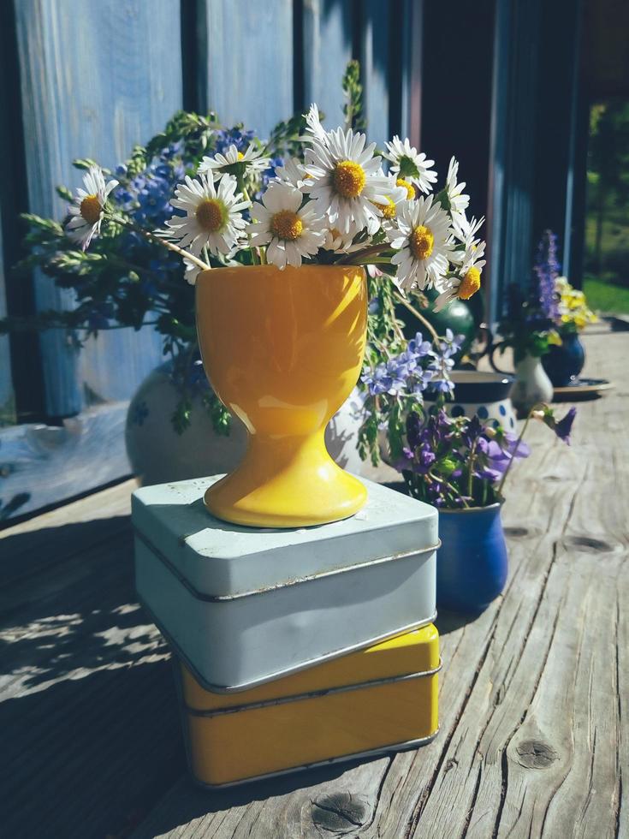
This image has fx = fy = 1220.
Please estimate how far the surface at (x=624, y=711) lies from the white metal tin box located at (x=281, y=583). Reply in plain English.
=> Looks like 4.8 inches.
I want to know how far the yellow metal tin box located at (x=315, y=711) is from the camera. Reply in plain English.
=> It's roughly 13.3 inches from the lens.
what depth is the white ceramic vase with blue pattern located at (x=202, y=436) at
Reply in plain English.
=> 18.2 inches from the camera.
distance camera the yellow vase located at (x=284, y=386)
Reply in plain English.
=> It's about 13.3 inches away.
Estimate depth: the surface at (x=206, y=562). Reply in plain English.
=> Roughly 12.6 inches from the viewpoint.
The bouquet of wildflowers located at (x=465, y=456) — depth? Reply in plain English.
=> Maybe 17.4 inches.
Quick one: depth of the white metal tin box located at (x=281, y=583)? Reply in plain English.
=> I'd estimate 12.8 inches.
